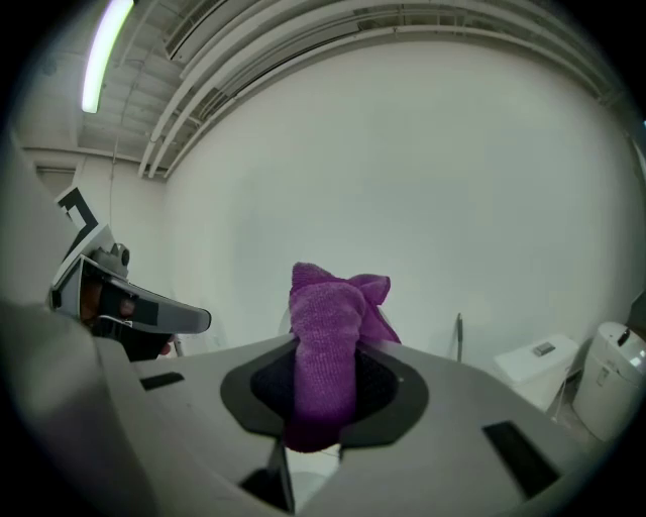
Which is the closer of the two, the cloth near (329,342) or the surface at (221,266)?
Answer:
the cloth near (329,342)
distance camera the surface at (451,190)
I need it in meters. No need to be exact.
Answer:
approximately 0.50 m
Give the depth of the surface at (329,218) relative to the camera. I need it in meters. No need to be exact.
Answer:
approximately 0.71 m
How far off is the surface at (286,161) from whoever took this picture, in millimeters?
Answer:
approximately 771 mm
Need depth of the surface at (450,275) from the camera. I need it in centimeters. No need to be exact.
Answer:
approximately 53 cm
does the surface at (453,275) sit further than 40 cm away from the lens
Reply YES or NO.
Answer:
YES
